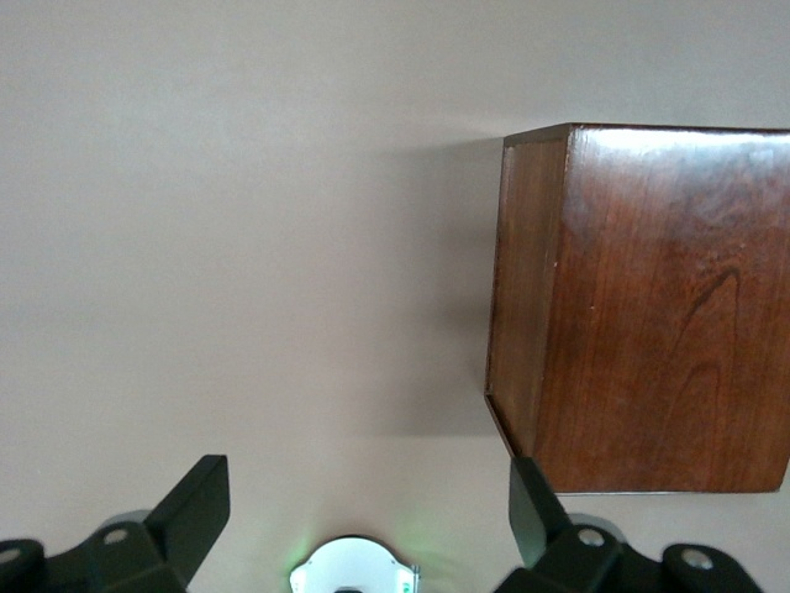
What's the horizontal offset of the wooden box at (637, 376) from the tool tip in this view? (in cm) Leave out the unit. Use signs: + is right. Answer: +22.9
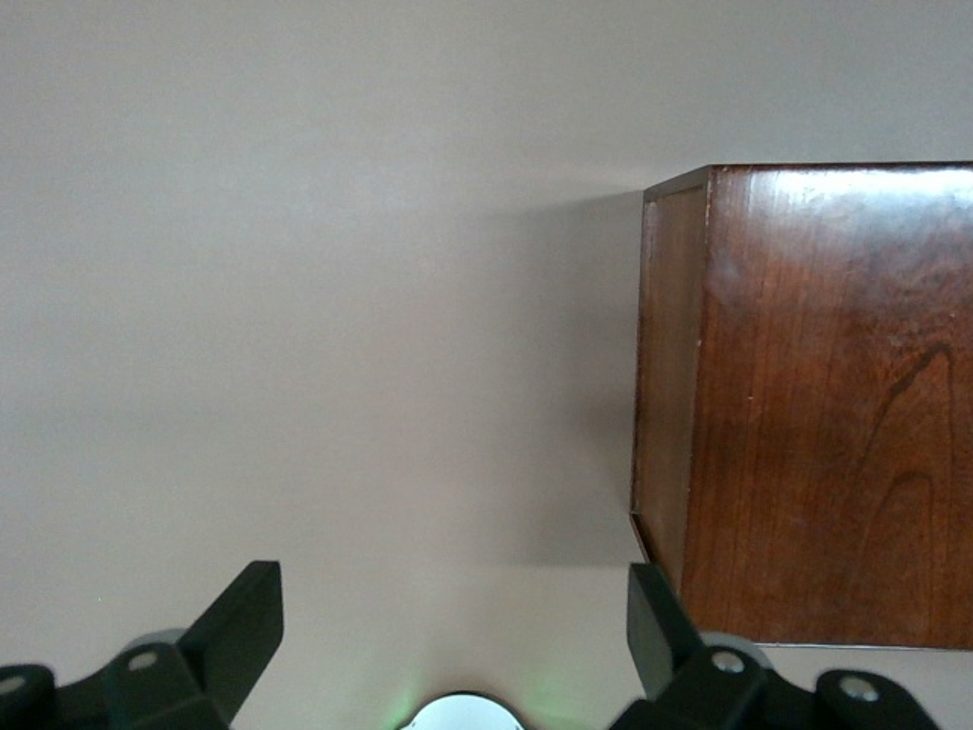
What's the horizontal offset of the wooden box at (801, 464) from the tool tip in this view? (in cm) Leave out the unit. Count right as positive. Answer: +22.6
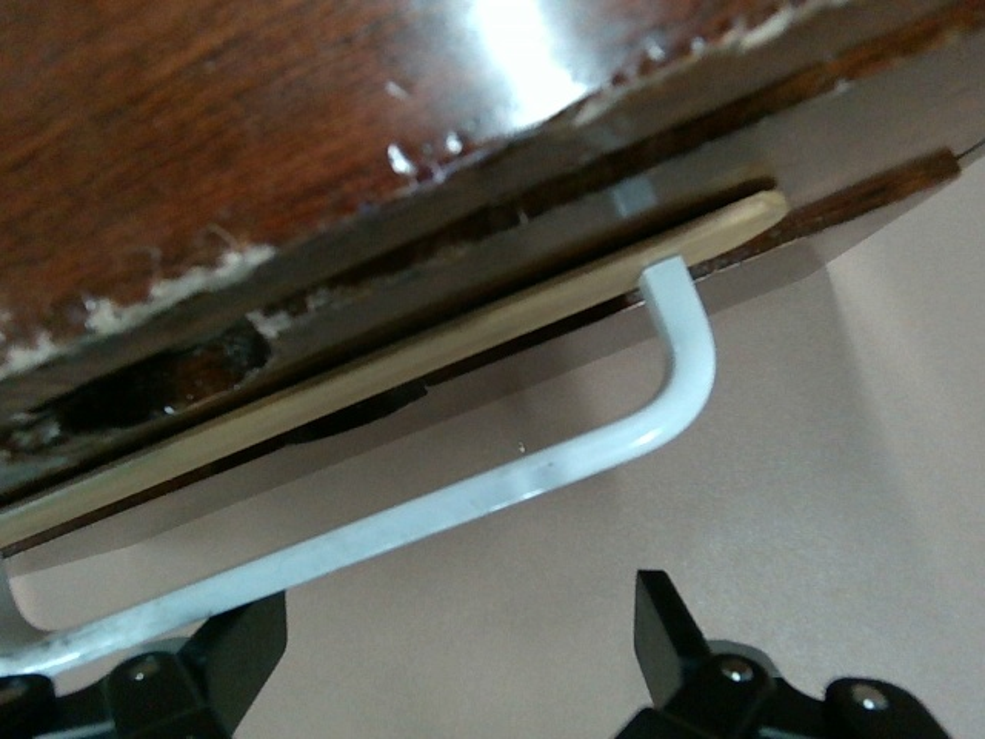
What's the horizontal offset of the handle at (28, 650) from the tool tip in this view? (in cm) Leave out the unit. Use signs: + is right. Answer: -8.4
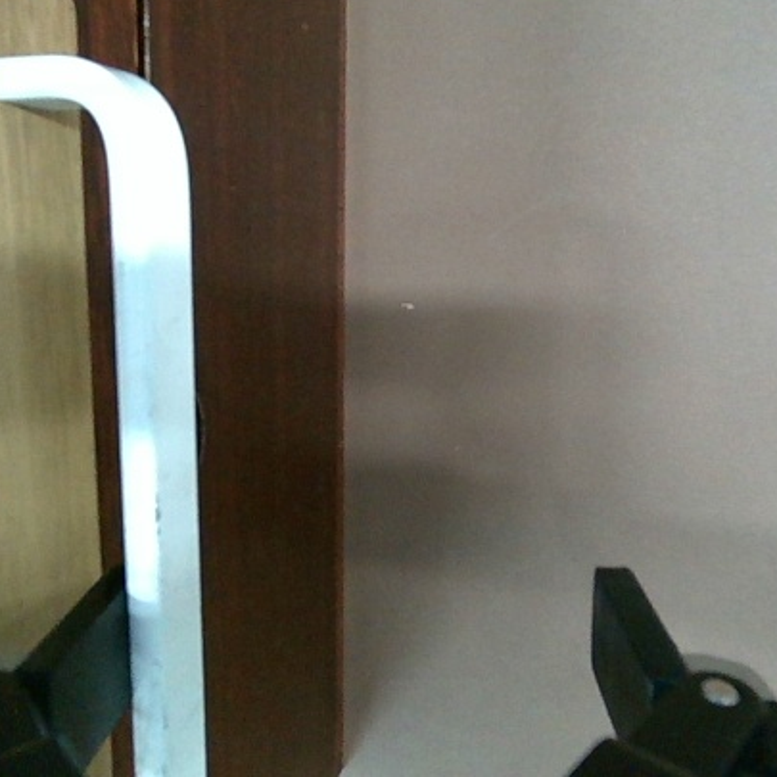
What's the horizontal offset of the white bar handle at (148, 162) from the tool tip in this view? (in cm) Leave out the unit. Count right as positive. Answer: -3.4
